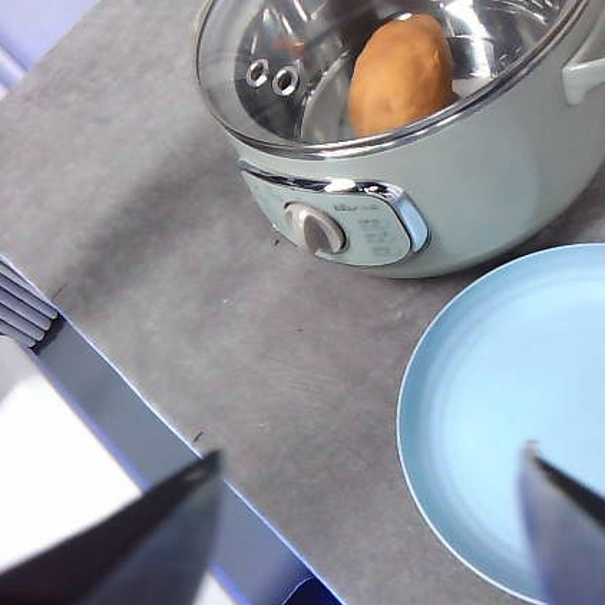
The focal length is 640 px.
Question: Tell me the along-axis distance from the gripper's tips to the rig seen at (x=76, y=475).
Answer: 28.1 centimeters

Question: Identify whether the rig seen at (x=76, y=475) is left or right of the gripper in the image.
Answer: left

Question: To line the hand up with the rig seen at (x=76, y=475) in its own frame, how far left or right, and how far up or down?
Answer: left 21.0 centimeters, then down 18.3 centimeters

